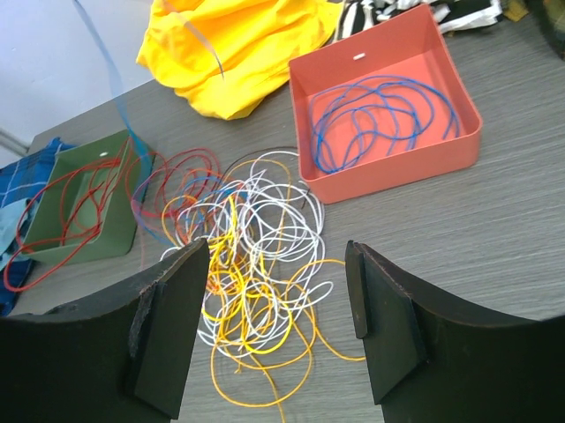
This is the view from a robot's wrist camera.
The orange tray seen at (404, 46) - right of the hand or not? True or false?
True.
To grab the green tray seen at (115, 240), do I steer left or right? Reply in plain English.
left
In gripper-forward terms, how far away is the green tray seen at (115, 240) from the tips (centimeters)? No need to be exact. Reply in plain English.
Approx. 20 cm.
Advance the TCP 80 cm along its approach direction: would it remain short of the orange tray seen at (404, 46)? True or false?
False.
